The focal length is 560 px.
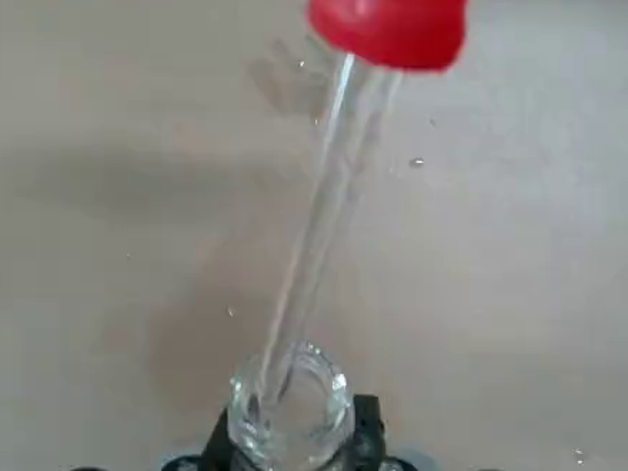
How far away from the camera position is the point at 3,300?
304 mm

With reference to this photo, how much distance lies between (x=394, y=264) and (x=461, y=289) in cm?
3.9

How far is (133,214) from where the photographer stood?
327 millimetres

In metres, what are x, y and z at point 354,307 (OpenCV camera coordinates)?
(0.022, 0.039, 0.296)

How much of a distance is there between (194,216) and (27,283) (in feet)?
0.319

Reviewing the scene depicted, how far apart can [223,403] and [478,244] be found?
163mm

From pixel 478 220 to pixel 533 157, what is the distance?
59mm

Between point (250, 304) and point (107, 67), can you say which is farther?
point (107, 67)

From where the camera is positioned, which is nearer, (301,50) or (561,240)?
(561,240)

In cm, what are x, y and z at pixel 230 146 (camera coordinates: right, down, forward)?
(-5.1, -5.5, 34.7)

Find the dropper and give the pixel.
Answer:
(347, 137)

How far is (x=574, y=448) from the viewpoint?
10.23 inches

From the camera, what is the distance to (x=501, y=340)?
0.937 feet

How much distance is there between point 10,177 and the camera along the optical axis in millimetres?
340

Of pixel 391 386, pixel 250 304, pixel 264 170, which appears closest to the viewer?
pixel 391 386

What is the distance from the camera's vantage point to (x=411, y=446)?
0.263 m

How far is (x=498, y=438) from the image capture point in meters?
0.263

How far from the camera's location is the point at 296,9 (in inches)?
15.79
